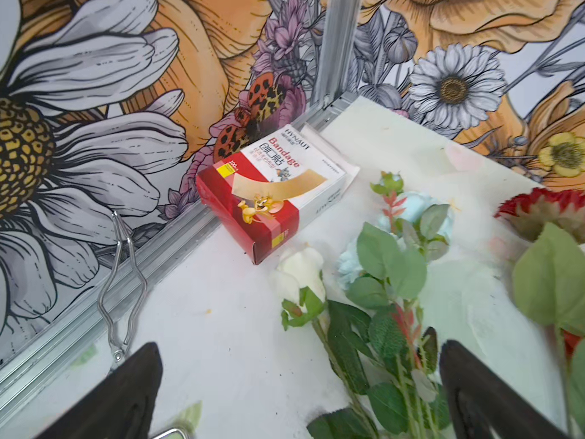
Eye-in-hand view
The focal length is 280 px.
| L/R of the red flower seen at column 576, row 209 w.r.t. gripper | Right. |
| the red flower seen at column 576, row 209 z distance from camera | 11.3 inches. |
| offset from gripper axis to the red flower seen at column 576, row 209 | Right 10.9 inches / down 2.0 inches. |
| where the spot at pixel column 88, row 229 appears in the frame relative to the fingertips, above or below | Above. |
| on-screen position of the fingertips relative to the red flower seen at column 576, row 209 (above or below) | Below. |
